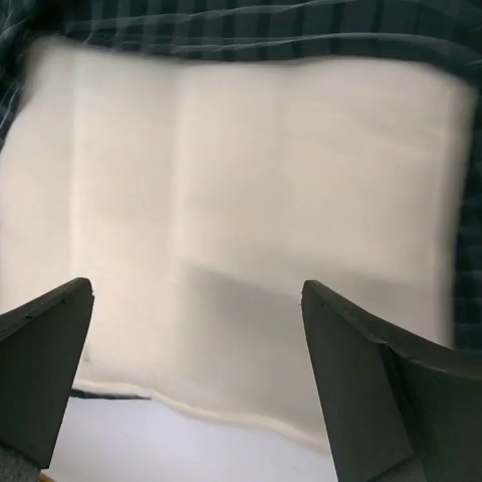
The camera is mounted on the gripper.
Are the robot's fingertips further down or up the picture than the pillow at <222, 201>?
Down.
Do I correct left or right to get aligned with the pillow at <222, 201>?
Right.
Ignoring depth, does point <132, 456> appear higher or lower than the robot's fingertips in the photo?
Lower.
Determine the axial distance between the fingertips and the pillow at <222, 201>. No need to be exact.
About 10 cm.
